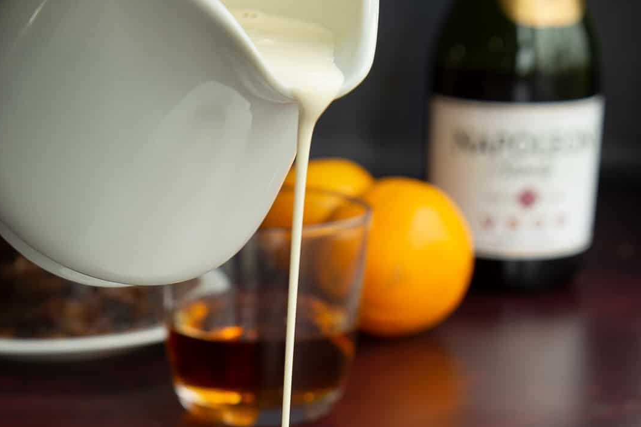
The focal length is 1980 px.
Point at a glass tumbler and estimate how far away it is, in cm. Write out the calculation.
Pixel: (257, 314)
Opposite edges: (196, 415), (367, 206)
Size in pixels = sqrt((367 - 196)^2 + (415 - 206)^2) = 270 px
Physical size ≈ 11.7 cm
Distance = focal length * physical size / size in pixels = 1980 * 11.7 / 270 = 85.8 cm
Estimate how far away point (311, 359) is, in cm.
85.1
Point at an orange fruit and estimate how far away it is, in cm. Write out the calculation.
Pixel: (413, 258)
Opposite edges: (405, 333), (420, 182)
Size in pixels = sqrt((420 - 405)^2 + (333 - 182)^2) = 152 px
Physical size ≈ 7.3 cm
Distance = focal length * physical size / size in pixels = 1980 * 7.3 / 152 = 95.1 cm
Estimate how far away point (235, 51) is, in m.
0.516
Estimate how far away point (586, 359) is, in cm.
96.6
